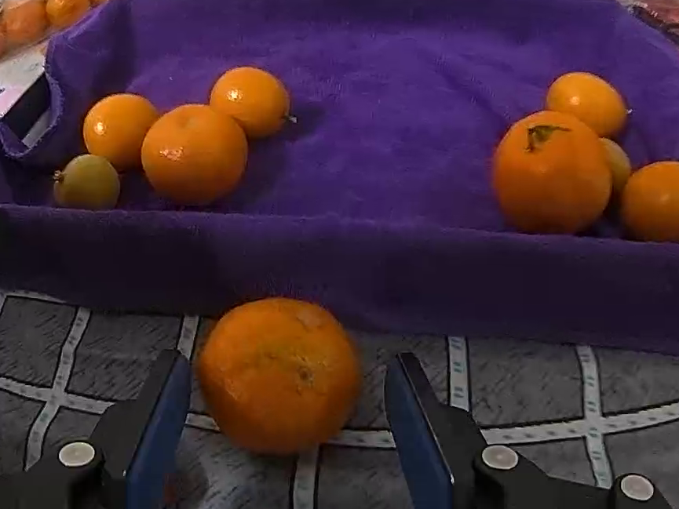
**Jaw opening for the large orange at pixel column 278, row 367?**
roughly 3.9 centimetres

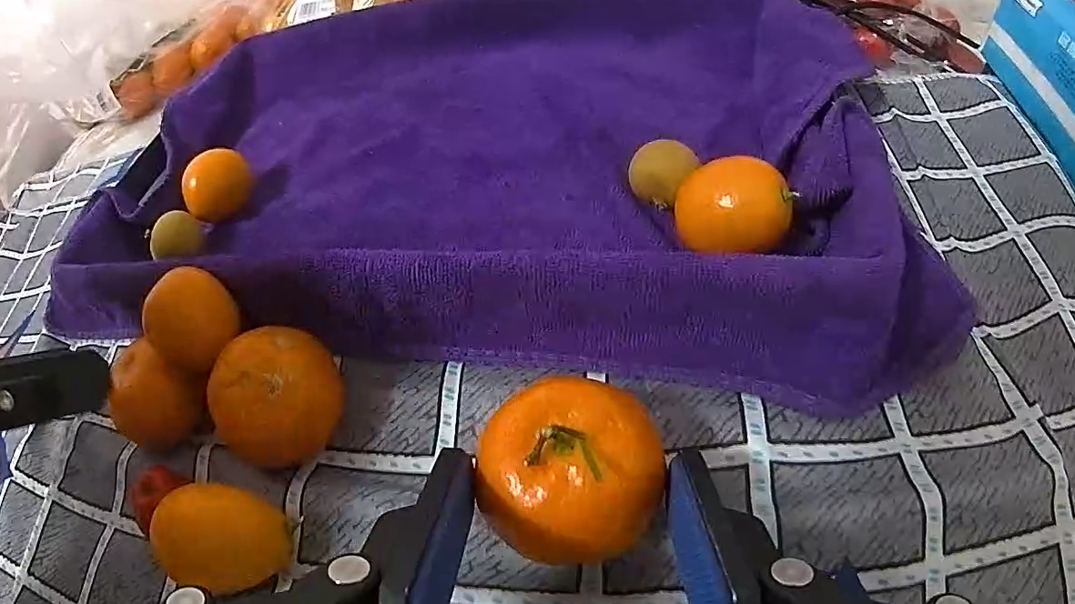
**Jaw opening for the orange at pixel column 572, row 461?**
roughly 3.9 centimetres

